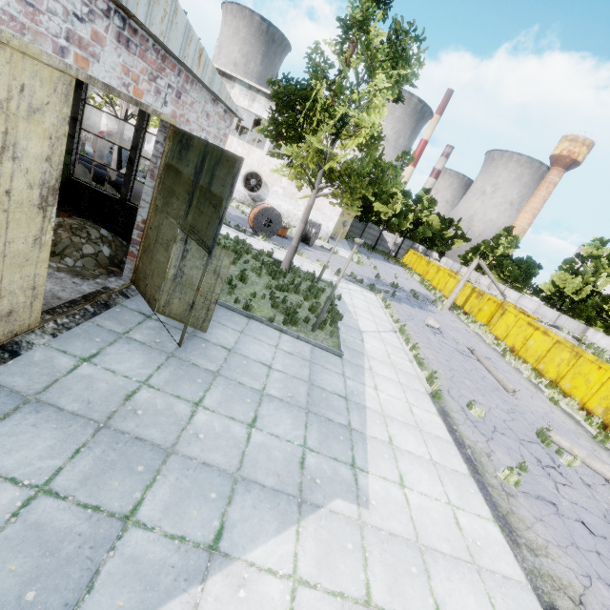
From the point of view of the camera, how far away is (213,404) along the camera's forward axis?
544cm

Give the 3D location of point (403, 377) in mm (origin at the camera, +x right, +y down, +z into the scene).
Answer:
(3204, 2368, 9906)

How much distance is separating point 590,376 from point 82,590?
20900 mm

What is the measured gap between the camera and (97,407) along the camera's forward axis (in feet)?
14.6

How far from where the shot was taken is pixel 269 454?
4.99 metres

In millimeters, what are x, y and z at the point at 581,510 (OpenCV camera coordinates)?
(6663, 4943, 7340)

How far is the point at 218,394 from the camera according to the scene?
18.8 feet

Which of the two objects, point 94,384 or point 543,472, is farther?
point 543,472

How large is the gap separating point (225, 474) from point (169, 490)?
0.77 metres

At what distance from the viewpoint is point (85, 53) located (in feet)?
12.9

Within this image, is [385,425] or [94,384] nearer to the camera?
[94,384]

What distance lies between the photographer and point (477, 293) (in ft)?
90.0

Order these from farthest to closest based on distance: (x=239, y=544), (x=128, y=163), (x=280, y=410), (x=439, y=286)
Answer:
(x=439, y=286)
(x=128, y=163)
(x=280, y=410)
(x=239, y=544)

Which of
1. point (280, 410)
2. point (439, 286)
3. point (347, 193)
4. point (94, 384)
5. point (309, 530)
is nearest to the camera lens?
point (309, 530)

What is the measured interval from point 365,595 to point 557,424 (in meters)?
12.6

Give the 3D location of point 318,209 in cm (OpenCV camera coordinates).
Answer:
(138, -958, 3050)

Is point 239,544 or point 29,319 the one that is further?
point 29,319

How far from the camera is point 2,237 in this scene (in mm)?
3887

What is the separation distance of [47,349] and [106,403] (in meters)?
1.51

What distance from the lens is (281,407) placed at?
613 cm

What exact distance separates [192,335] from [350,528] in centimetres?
487

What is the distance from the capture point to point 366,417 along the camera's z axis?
23.1 feet

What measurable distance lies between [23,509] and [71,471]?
1.69ft
